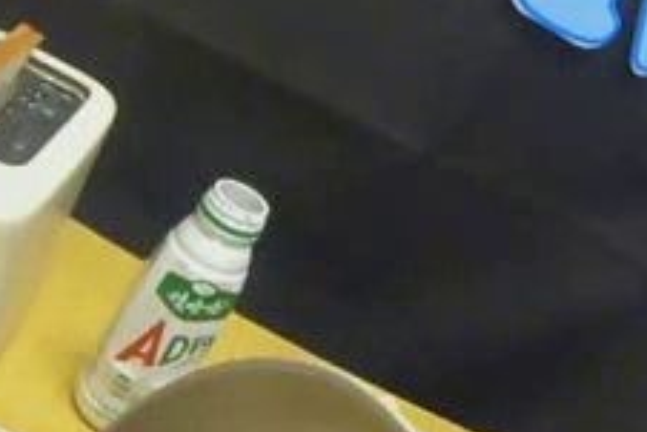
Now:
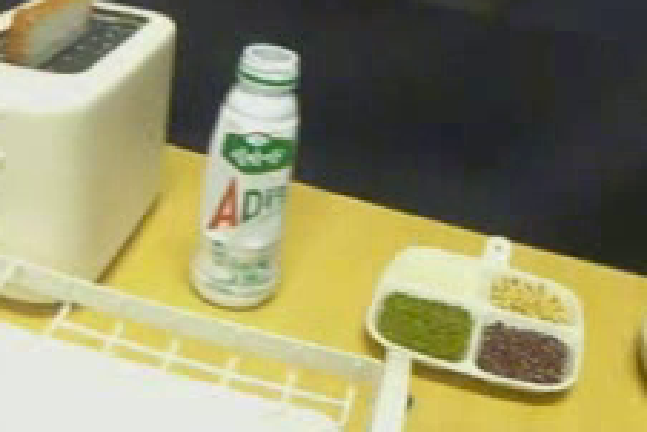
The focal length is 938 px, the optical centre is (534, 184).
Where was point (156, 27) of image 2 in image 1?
[97, 105]
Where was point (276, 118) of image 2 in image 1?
[228, 270]
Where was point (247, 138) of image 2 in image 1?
[193, 285]
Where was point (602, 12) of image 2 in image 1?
[526, 173]
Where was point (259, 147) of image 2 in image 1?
[203, 296]
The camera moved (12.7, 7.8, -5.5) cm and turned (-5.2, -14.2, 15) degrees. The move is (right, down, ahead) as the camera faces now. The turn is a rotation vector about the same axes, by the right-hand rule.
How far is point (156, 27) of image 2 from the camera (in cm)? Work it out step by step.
Same point in image 1: (97, 105)
Lens distortion: too large to triangulate
Depth by eye: about 61.7 cm
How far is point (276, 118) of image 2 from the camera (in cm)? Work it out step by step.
Same point in image 1: (228, 270)
Lens distortion: too large to triangulate
Depth by eye: about 54.3 cm
